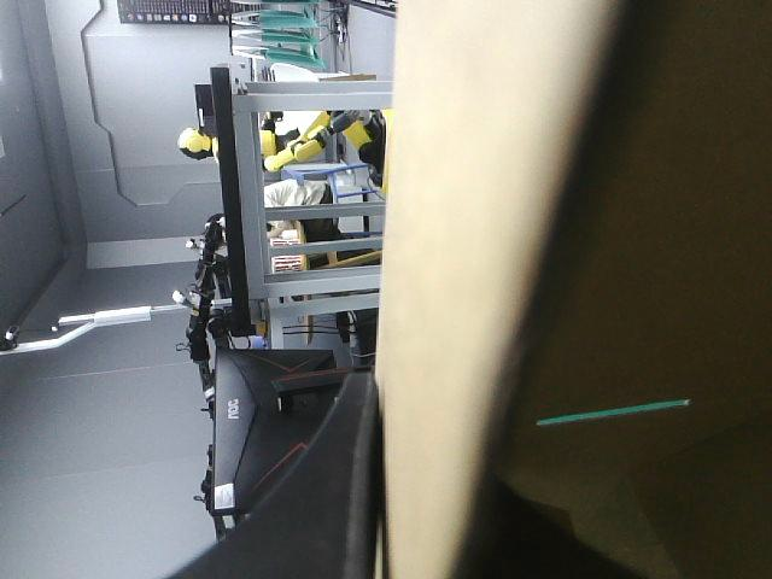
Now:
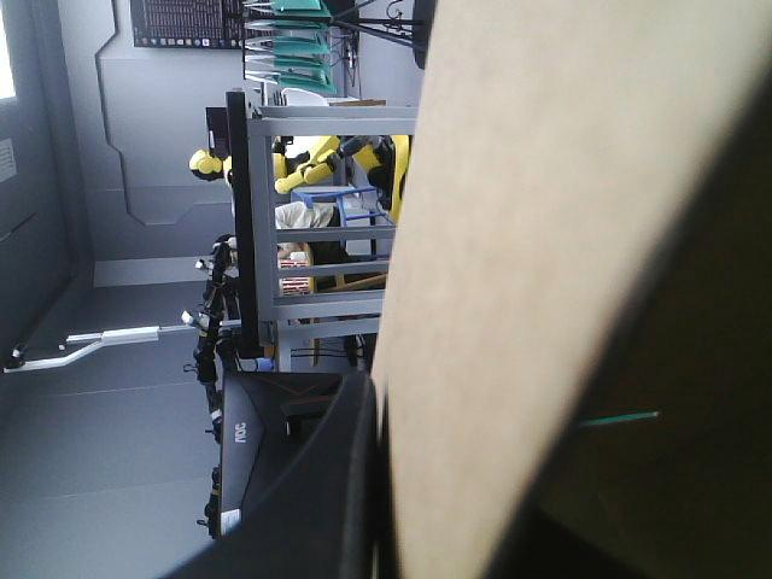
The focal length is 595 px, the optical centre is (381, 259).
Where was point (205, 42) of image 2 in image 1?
[192, 18]
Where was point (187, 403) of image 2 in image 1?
[180, 382]
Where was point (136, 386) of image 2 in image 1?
[132, 366]
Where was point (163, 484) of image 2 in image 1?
[160, 461]
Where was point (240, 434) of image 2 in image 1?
[233, 411]
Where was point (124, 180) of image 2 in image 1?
[114, 160]
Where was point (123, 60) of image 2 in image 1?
[109, 38]
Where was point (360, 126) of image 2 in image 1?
[350, 100]
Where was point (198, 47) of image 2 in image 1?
[185, 23]
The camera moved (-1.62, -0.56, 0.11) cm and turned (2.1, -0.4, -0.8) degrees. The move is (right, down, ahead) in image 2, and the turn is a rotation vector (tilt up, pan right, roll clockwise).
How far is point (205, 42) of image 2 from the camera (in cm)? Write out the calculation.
Same point in image 1: (192, 18)
Lens distortion: small
With the camera's turn undone = (192, 18) rotated by (-2.1, 0.4, 0.8) degrees = (202, 41)
Disparity in x = 202 - 205 = -3 px, too small to triangulate
Estimated depth ≈ 461.3 cm
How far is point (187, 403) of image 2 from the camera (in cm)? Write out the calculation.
Same point in image 1: (180, 382)
Lens distortion: small
With the camera's turn undone = (180, 382) rotated by (-2.1, 0.4, 0.8) degrees = (181, 402)
Disparity in x = 181 - 187 = -6 px, too small to triangulate
Estimated depth ≈ 360.6 cm
